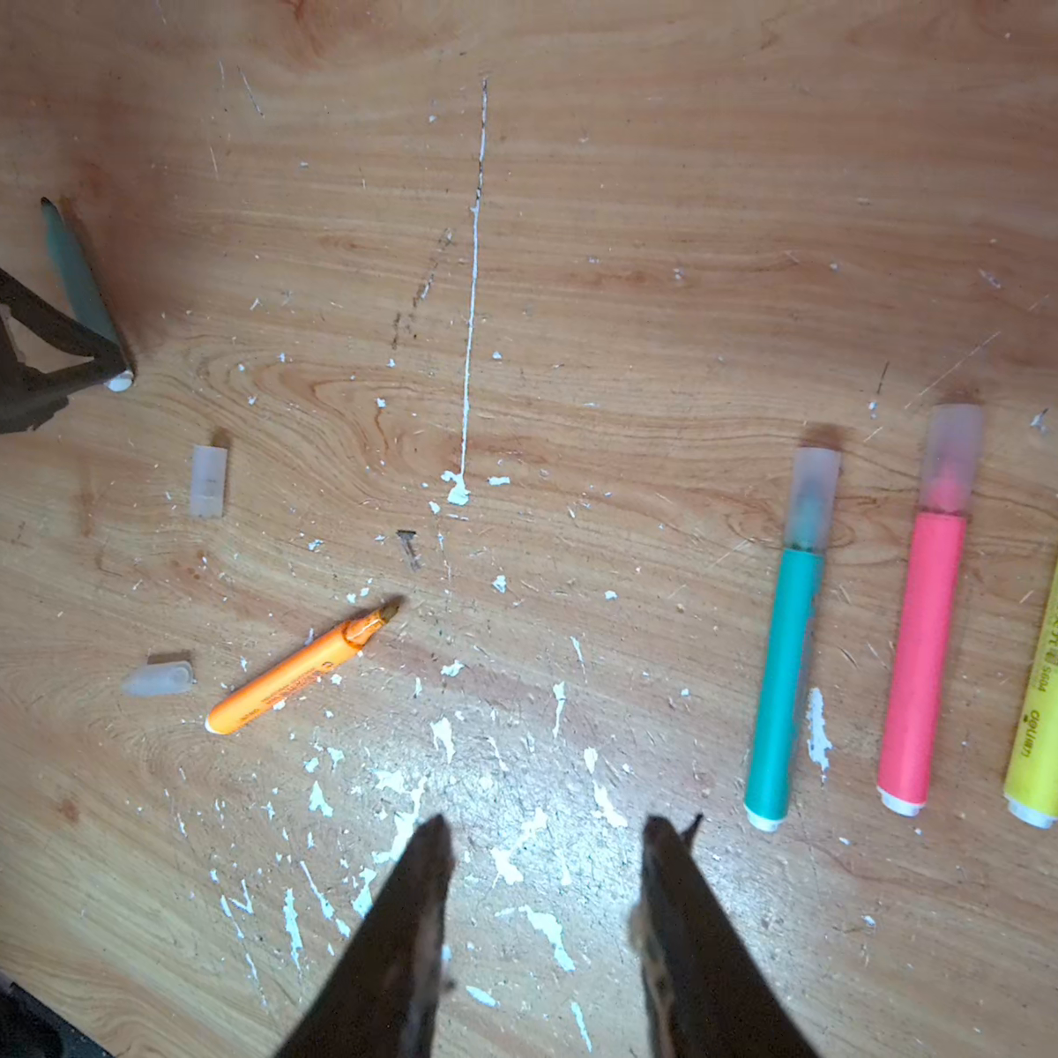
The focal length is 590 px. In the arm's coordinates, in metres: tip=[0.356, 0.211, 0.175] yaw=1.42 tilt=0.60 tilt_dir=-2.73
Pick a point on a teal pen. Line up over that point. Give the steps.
Teal pen: pixel (818, 460)
Where the gripper would land: (670, 655)
Gap right in the picture ≈ 0.057 m
Gap up in the picture ≈ 0.071 m
Picture right, in the arm's axes = (cos(yaw), sin(yaw)) = (cos(1.42), sin(1.42)) = (0.150, 0.989)
Picture up, in the arm's axes = (-sin(yaw), cos(yaw)) = (-0.989, 0.150)
Move = gap right × picture right + gap up × picture up = 0.057 × (0.150, 0.989) + 0.071 × (-0.989, 0.150) = (-0.062, 0.067) m
Target = tip + move = (0.356, 0.211) + (-0.062, 0.067) = (0.294, 0.278) m
Length of the move = √((-0.062)² + 0.067²) = 0.091 m
Lined up already (within 0.02 m)? 0.091 ≥ 0.02, so no
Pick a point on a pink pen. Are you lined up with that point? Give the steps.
Pink pen: pixel (959, 420)
Where the gripper would land: (670, 655)
Gap right in the picture ≈ 0.101 m
Gap up in the picture ≈ 0.082 m
Picture right, in the arm's axes = (cos(yaw), sin(yaw)) = (cos(1.42), sin(1.42)) = (0.150, 0.989)
Picture up, in the arm's axes = (-sin(yaw), cos(yaw)) = (-0.989, 0.150)
Move = gap right × picture right + gap up × picture up = 0.101 × (0.150, 0.989) + 0.082 × (-0.989, 0.150) = (-0.066, 0.112) m
Target = tip + move = (0.356, 0.211) + (-0.066, 0.112) = (0.290, 0.323) m
Length of the move = √((-0.066)² + 0.112²) = 0.130 m
Lined up (within 0.02 m)? 0.130 ≥ 0.02, so no
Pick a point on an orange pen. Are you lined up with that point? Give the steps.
Orange pen: pixel (336, 648)
Where the gripper would land: (670, 655)
Gap right in the picture ≈ -0.153 m
Gap up in the picture ≈ -0.003 m
Picture right, in the arm's axes = (cos(yaw), sin(yaw)) = (cos(1.42), sin(1.42)) = (0.150, 0.989)
Picture up, in the arm's axes = (-sin(yaw), cos(yaw)) = (-0.989, 0.150)
Move = gap right × picture right + gap up × picture up = -0.153 × (0.150, 0.989) + (-0.003) × (-0.989, 0.150) = (-0.020, -0.152) m
Target = tip + move = (0.356, 0.211) + (-0.020, -0.152) = (0.336, 0.059) m
Length of the move = √((-0.020)² + (-0.152)²) = 0.153 m
Lined up (within 0.02 m)? 0.153 ≥ 0.02, so no
